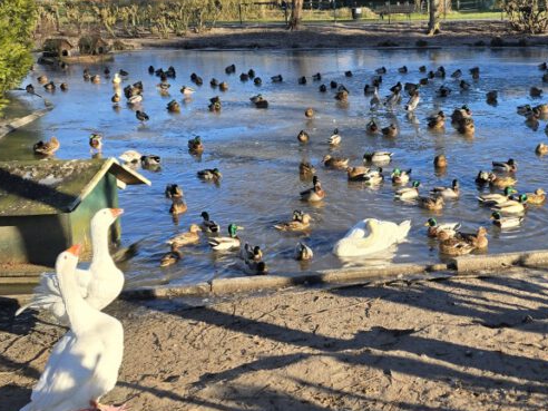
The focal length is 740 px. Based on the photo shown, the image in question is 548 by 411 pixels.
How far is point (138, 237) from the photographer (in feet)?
34.6

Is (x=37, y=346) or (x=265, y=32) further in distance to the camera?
(x=265, y=32)

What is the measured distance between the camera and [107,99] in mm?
25209

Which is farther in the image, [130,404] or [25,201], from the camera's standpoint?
[25,201]

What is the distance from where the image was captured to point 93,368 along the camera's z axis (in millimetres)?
5199

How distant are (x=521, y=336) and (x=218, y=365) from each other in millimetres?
2435

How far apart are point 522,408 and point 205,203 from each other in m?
8.02

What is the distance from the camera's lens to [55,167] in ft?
31.1

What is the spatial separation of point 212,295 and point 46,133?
42.8 ft

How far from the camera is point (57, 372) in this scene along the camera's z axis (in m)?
5.21

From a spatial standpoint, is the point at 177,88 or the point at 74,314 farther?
the point at 177,88

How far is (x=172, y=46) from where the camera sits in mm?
44003

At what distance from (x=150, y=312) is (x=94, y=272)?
1409 millimetres

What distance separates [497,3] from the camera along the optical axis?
183 feet

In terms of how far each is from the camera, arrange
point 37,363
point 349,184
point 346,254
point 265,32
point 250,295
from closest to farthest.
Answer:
point 37,363
point 250,295
point 346,254
point 349,184
point 265,32

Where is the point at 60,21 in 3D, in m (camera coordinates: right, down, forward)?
(-13.73, -12.08, 49.94)

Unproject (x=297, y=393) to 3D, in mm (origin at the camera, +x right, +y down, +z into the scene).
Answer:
(186, 1331, 5375)

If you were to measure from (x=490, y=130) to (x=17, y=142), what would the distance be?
10881 millimetres

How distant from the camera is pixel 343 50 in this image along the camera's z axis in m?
39.3

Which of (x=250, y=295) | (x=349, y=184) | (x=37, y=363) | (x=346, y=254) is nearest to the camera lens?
(x=37, y=363)

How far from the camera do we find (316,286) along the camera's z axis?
7813 mm

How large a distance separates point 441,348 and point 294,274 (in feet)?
8.48

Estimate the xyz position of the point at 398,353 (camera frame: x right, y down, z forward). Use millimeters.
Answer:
(983, 1161, 5801)
